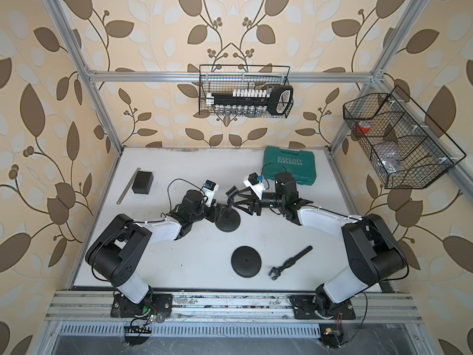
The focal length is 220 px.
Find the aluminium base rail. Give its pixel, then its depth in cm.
(60, 305), 76.5 cm
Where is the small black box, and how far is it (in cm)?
(142, 184), 102.8 cm
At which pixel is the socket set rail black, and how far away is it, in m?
(240, 102), 0.856 m
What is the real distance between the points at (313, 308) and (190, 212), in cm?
52.2
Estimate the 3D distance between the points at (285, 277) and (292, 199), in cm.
30.8
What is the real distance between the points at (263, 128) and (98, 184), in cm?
85.8
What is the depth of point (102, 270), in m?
0.457
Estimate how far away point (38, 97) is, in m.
0.705
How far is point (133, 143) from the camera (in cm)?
124.3
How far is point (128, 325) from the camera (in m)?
0.728
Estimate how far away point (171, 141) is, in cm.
123.2
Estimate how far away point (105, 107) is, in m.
1.072
